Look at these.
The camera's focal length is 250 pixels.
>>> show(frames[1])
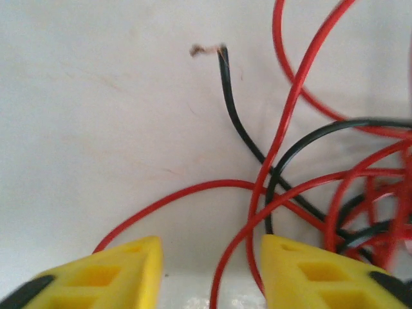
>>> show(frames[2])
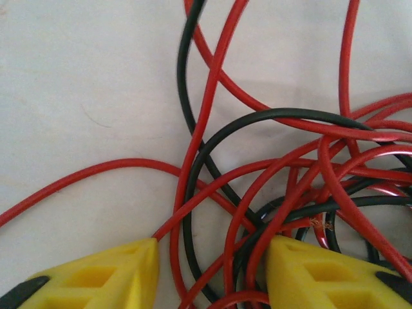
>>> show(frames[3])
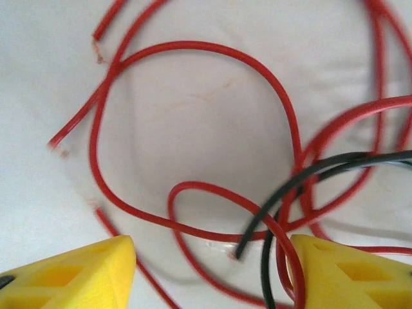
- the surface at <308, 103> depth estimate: 10cm
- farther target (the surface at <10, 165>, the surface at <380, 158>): the surface at <10, 165>
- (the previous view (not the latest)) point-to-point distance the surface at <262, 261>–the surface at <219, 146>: 4cm
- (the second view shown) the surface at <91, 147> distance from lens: 9cm
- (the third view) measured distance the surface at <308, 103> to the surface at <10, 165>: 14cm
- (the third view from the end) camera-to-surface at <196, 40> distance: 12cm
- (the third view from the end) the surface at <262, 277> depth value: 9cm
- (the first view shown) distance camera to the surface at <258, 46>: 11cm
